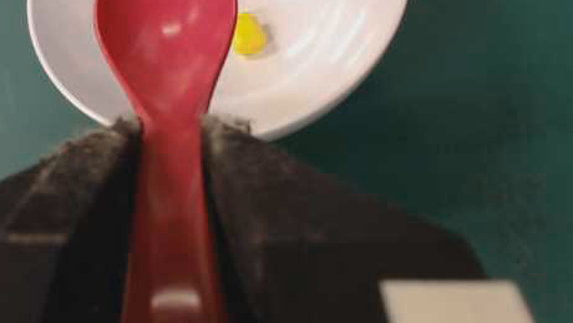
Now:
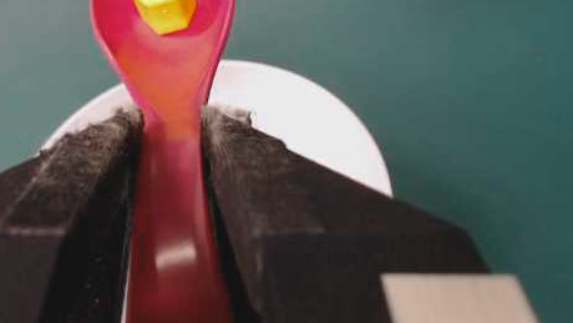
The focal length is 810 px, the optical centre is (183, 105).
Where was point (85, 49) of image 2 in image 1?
out of view
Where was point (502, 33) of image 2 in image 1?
out of view
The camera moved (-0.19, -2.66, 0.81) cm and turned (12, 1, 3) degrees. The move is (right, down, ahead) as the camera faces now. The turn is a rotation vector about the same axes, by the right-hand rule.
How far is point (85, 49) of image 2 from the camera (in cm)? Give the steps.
Same point in image 1: out of view, so can't triangulate
Depth ~ 48.6 cm
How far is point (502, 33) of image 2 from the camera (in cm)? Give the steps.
Same point in image 1: out of view, so can't triangulate
Depth ~ 43.0 cm
